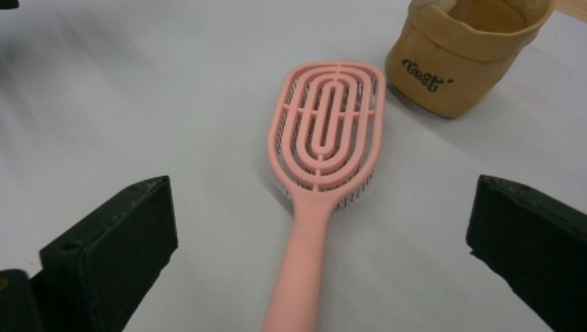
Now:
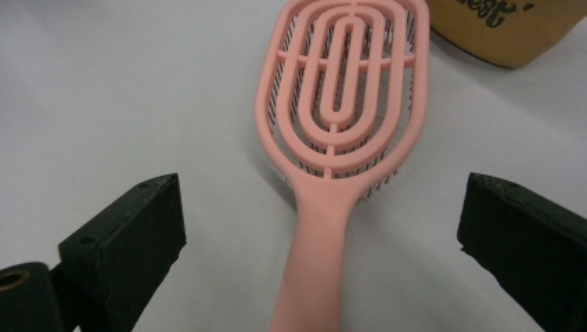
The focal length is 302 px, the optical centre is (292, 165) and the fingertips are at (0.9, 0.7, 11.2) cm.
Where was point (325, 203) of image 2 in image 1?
[313, 209]
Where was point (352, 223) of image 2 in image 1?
[333, 225]
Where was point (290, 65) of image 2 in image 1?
[291, 114]
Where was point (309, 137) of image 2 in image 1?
[303, 163]
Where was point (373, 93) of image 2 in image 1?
[347, 134]
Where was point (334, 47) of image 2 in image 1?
[322, 103]
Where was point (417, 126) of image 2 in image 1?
[375, 157]
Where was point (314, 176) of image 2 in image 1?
[306, 190]
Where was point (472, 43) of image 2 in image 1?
[422, 101]
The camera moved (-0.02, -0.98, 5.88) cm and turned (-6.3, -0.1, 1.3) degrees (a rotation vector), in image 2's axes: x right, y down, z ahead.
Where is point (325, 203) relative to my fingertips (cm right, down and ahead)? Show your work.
In image 1: (313, 209)
Lens distortion: small
Corrected for the turn = (313, 209) rotated by (6.3, 0.1, -1.3) degrees = (314, 175)
Parallax in y = 175 - 203 = -28 px
Pixels from centre = 175 - 165 = 10 px
Depth = (focal length * move down - pixels from centre * move ahead) / parallax = (302 * (-0.98) - 10 * 5.88) / (-28) = (-295.96 - 58.8) / (-28) = -354.76 / (-28) = 12.7 cm
Right of the camera = (x - centre x) * depth / focal length = (325 - 292) * 12.7 / 302 = 1.4 cm
Down from the camera = (y - centre y) * depth / focal length = (203 - 165) * 12.7 / 302 = 1.6 cm
From the fingertips = (right, down, depth) - fingertips = (1.4, 1.6, 12.7) - (0.9, 0.7, 11.2) = (0.5, 0.9, 1.5) cm
Is that point where the fingertips would close? maybe
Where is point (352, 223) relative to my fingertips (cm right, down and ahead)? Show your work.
In image 1: (333, 225)
Lens distortion: small
Corrected for the turn = (333, 225) rotated by (6.3, 0.1, -1.3) degrees = (334, 190)
Parallax in y = 190 - 223 = -33 px
Pixels from centre = 190 - 165 = 25 px
Depth = (focal length * move down - pixels from centre * move ahead) / parallax = (302 * (-0.98) - 25 * 5.88) / (-33) = (-295.96 - 147) / (-33) = -442.96 / (-33) = 13.4 cm
Right of the camera = (x - centre x) * depth / focal length = (352 - 292) * 13.4 / 302 = 2.7 cm
Down from the camera = (y - centre y) * depth / focal length = (223 - 165) * 13.4 / 302 = 2.6 cm
From the fingertips = (right, down, depth) - fingertips = (2.7, 2.6, 13.4) - (0.9, 0.7, 11.2) = (1.8, 1.9, 2.2) cm
Is that point where the fingertips would close? no
